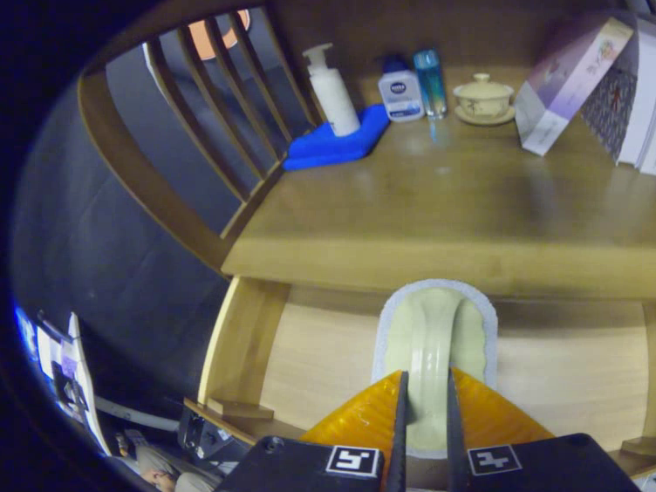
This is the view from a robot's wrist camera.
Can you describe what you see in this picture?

My orange-tipped gripper is at a pale-green brush-like object with a handle over an open wooden drawer, with bottles, a blue cloth, a lidded cup and boxes on the wooden surface behind it.

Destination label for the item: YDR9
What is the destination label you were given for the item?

YDR9

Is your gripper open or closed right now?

Mostly closed, around a handle

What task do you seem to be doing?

Putting a brush-like object in or taking it out of a drawer

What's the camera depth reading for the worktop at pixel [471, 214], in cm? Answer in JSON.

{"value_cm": 22.1}

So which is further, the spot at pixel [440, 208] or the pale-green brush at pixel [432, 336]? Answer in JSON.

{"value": "spot at pixel [440, 208]"}

